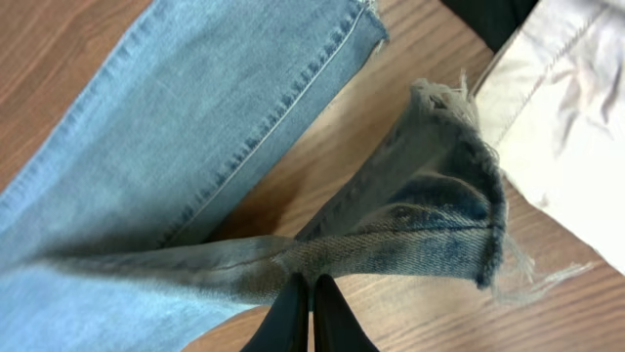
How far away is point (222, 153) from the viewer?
27.0 cm

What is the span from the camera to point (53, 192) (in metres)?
0.32

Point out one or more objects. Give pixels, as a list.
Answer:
- hem (459, 186)

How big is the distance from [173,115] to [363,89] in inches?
6.26

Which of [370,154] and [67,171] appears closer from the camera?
[370,154]

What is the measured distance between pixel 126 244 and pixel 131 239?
0.033ft

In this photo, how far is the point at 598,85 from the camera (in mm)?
180

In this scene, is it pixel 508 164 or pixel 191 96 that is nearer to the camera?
pixel 508 164

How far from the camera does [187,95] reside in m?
0.26

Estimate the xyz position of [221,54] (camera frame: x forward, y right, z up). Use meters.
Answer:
(0.242, -0.068, 0.092)

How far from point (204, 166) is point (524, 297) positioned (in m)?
0.30

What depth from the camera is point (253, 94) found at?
249 millimetres

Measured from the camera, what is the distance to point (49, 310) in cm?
34.2

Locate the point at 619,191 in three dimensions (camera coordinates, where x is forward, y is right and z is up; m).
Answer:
(0.214, 0.211, -0.011)

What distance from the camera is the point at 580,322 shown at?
10.51 inches

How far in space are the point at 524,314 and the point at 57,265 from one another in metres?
0.46

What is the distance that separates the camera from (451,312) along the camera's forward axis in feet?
0.93

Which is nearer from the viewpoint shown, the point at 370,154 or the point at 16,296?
the point at 370,154
